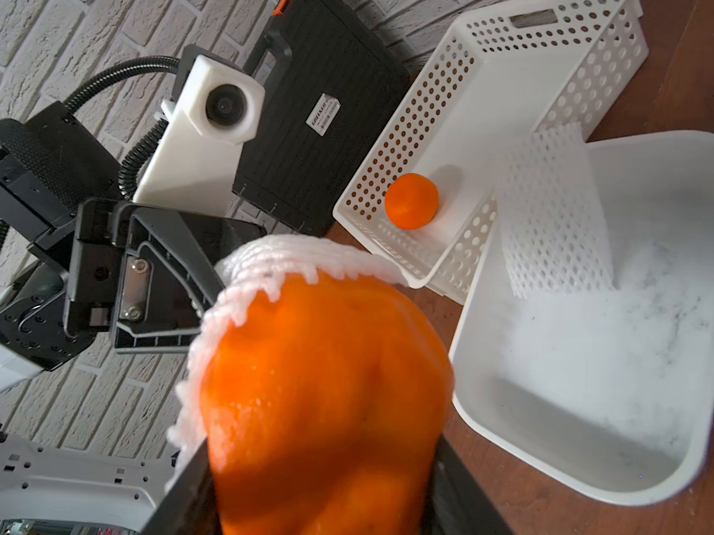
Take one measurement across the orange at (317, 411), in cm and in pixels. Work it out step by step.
Physical size ≈ 5.9 cm
Endpoints: (185, 378), (437, 441)
Apparent size = √((437 - 185)² + (441 - 378)²) = 260 px
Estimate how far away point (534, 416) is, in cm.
30.5
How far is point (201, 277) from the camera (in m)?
0.146
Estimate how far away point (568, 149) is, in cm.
29.9
